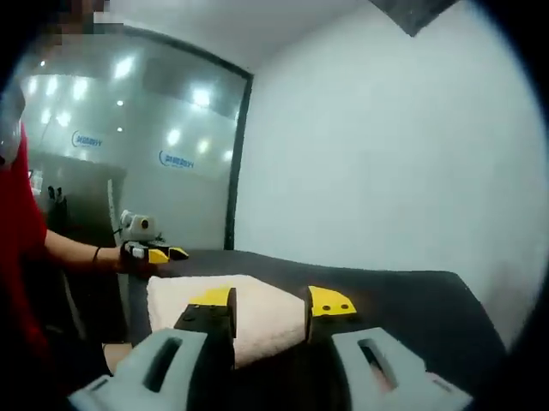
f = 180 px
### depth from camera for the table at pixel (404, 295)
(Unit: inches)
10.7in

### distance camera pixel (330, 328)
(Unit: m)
0.063m

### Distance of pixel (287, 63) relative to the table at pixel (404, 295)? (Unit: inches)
58.1in

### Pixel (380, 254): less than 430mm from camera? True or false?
false

